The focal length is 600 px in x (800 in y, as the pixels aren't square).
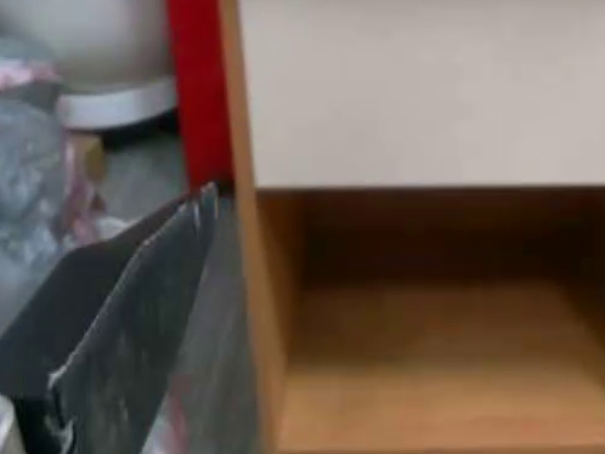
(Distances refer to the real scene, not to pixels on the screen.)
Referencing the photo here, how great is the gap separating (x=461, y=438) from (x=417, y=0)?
312 mm

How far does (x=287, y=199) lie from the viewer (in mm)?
600

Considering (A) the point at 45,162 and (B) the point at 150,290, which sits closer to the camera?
(B) the point at 150,290

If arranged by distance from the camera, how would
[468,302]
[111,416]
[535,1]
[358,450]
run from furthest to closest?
[468,302], [358,450], [535,1], [111,416]

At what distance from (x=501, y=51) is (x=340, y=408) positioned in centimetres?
31.0

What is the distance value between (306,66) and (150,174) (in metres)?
0.694

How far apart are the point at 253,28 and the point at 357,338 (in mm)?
326

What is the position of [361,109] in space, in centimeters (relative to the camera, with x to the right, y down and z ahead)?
(4.0, -5.9, 39.8)

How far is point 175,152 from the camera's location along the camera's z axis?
1.080 metres

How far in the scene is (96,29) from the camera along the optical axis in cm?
100.6

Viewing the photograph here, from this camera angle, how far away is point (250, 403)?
26.99 inches

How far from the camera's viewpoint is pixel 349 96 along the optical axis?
0.395m

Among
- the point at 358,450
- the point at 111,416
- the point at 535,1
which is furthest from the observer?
the point at 358,450

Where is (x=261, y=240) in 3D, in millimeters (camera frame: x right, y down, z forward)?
(-29, 7, 464)

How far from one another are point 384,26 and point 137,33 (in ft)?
2.449

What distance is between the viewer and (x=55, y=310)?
0.302ft

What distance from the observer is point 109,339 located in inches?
3.60

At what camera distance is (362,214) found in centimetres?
78.1

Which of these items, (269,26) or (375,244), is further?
(375,244)

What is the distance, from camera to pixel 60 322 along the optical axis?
0.294 feet

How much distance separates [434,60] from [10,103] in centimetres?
63.1

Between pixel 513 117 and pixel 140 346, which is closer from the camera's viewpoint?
pixel 140 346

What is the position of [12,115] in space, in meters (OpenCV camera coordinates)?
(-0.352, -0.105, 0.800)
